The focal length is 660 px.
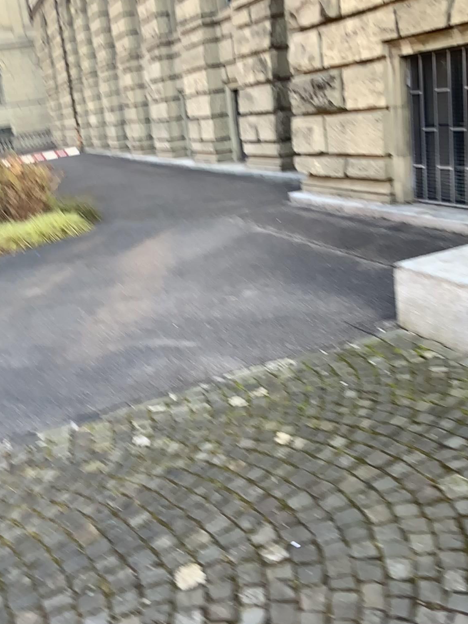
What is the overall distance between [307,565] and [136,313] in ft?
9.36

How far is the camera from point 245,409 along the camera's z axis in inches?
135

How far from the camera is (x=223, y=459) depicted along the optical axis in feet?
9.87

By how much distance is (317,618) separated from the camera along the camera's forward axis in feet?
6.78

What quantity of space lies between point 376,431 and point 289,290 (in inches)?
80.1

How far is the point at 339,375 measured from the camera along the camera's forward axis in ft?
12.1

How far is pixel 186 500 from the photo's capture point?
2.75 metres

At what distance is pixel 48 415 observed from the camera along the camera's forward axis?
3.66 m

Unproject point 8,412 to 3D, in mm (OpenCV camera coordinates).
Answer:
(-1288, 576, 3767)

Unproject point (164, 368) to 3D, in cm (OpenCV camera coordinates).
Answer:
(-42, 35, 402)

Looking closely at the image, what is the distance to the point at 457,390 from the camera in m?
3.34

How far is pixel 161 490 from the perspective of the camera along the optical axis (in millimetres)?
2833

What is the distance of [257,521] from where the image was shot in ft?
8.36

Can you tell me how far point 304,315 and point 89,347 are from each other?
1.46 metres

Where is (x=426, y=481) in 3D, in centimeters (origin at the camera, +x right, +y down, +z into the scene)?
(75, 66, 265)
